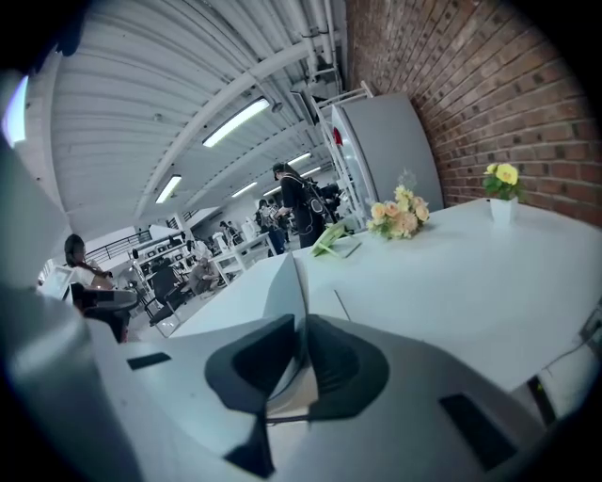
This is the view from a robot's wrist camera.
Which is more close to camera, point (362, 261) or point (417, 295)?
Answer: point (417, 295)
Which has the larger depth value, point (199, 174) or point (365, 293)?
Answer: point (199, 174)
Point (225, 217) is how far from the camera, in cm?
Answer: roughly 435.3 cm
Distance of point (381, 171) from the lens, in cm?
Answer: roughly 80.8 cm
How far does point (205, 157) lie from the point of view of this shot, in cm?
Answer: roughly 261.3 cm
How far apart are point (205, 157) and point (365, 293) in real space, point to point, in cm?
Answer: roughly 392.4 cm
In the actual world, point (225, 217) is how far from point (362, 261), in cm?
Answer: roughly 490.6 cm
